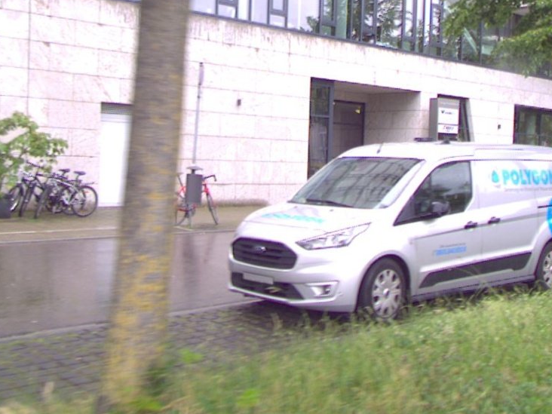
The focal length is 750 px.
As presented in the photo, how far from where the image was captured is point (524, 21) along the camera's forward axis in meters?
11.2

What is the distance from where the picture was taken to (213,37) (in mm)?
19323

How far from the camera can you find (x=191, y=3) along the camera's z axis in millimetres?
3253

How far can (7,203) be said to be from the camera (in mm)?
14900

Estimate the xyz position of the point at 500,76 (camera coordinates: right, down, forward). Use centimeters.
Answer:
(843, -473, 2828)

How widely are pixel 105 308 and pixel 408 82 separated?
1257 cm

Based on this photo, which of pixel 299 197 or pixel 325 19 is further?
pixel 325 19

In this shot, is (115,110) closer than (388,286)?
No

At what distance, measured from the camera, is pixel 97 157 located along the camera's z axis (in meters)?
17.4

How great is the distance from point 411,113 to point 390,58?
2.35m

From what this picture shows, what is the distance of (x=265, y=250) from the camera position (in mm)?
7235

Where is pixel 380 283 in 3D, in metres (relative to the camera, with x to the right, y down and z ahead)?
(0.97, 0.69, 7.10)

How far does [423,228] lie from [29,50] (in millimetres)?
11498

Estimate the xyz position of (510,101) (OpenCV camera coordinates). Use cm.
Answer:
(894, -390, 2881)

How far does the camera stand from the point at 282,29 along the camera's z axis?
20.9 meters

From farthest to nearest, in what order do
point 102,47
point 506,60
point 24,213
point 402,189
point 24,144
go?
point 102,47, point 24,213, point 24,144, point 506,60, point 402,189

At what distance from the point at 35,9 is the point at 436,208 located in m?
11.8

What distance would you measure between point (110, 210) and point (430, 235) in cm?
1156

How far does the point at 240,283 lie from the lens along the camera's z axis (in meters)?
7.49

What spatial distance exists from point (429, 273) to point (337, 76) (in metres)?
15.5

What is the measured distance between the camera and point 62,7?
1653cm

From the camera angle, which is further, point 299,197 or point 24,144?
point 24,144

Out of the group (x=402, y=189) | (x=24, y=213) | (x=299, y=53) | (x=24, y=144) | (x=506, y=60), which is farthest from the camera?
(x=299, y=53)
